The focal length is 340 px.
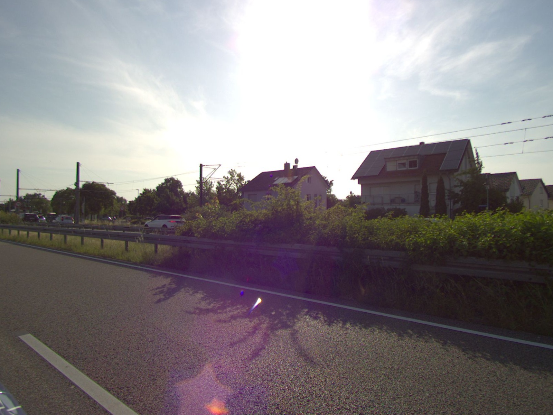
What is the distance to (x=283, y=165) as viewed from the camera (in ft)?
182

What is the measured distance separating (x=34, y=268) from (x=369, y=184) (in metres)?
39.6

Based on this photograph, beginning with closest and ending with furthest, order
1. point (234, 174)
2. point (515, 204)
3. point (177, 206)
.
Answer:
1. point (515, 204)
2. point (177, 206)
3. point (234, 174)

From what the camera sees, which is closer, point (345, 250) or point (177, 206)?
point (345, 250)

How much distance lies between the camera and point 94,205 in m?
73.4

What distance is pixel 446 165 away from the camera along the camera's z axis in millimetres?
37839

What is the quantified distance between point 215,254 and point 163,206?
60.8 m

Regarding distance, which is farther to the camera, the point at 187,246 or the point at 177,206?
the point at 177,206

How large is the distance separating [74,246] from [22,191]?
7535 centimetres

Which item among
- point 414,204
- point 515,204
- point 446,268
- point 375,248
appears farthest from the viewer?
point 414,204

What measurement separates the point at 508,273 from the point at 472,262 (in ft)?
1.48

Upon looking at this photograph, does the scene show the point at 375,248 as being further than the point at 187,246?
No

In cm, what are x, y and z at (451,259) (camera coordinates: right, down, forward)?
(265, 77, 537)

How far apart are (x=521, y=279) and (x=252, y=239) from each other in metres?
4.83

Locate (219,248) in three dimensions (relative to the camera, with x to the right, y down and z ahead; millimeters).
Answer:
(-1434, 1005, 8583)

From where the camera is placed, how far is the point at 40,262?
10.2 metres

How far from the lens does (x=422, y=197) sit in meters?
39.3

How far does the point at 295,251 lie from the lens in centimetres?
725

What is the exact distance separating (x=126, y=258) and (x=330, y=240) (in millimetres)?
7301

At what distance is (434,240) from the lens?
5.64m

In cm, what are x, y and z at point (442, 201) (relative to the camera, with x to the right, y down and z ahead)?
(1551, -54, 3312)

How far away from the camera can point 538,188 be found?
79.2 meters

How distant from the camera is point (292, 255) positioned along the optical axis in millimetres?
7225
